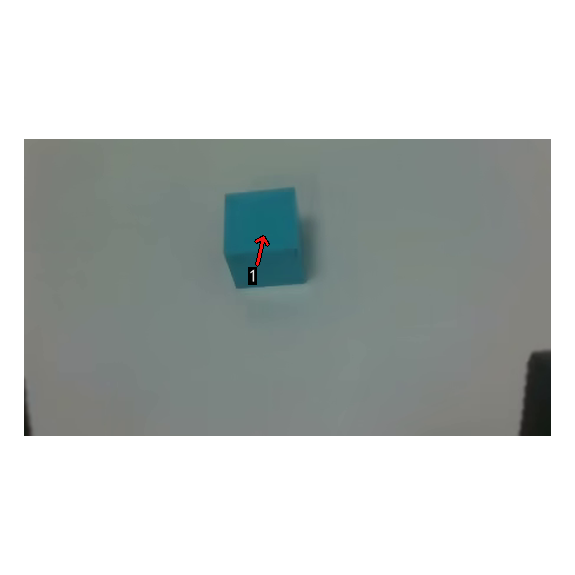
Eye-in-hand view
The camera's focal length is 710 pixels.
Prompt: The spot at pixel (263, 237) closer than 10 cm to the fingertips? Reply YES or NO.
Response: NO

